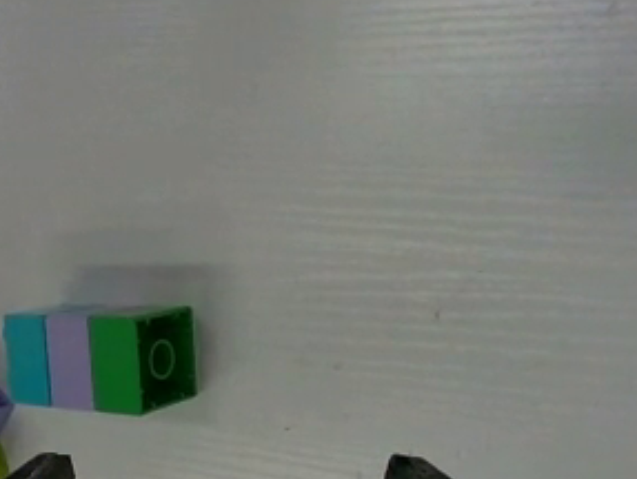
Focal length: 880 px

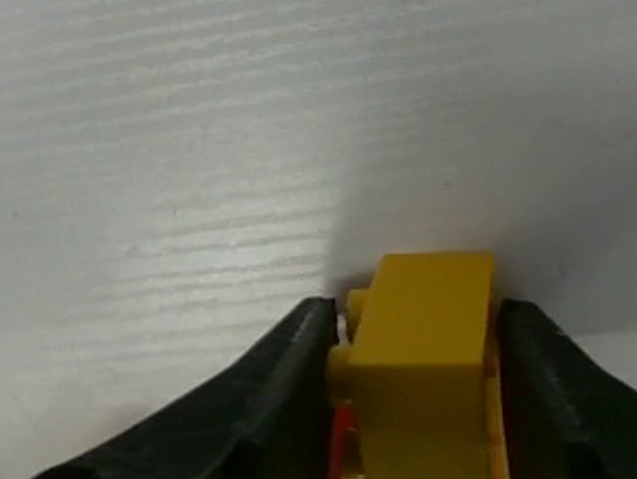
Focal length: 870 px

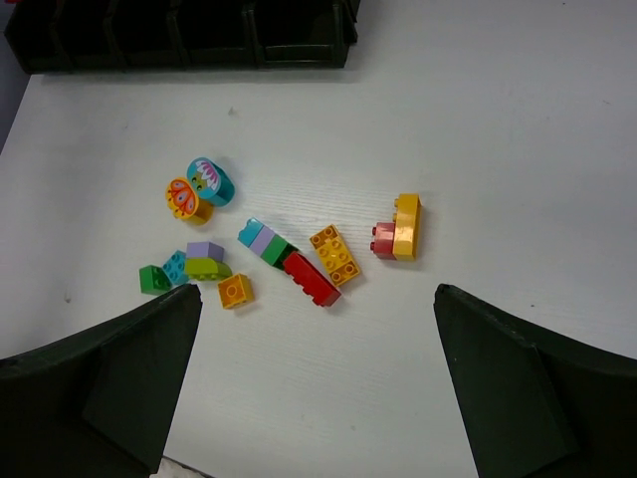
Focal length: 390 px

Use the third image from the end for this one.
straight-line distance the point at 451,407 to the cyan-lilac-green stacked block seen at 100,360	4.3 inches
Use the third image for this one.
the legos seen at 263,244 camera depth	17.1 inches
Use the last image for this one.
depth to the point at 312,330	16.7 inches
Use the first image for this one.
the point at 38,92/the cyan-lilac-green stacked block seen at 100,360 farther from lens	the point at 38,92
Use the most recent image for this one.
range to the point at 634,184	14.0 inches
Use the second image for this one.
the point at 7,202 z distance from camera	6.2 inches
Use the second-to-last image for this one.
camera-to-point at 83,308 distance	6.5 inches
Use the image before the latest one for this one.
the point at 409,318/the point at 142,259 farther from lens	the point at 142,259
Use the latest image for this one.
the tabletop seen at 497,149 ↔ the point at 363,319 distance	8.8 inches
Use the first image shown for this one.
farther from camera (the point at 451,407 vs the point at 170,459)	the point at 170,459
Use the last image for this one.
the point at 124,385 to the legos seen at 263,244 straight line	13.5 inches
